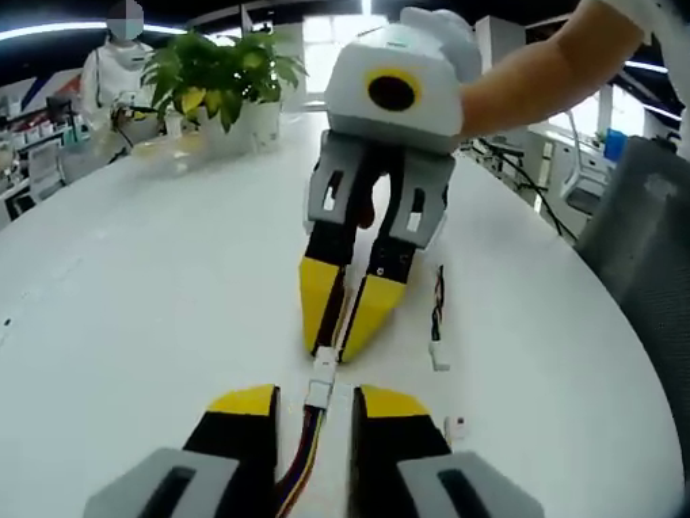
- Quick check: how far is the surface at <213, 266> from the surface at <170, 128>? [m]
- Roughly 0.549 m.
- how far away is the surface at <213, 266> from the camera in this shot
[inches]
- Its depth is about 8.9 in.
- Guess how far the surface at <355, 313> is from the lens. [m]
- 0.146 m, roughly.
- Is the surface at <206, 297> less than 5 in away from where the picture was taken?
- No
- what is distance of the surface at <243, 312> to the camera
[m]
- 0.182 m.
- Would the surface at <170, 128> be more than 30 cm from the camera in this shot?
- Yes
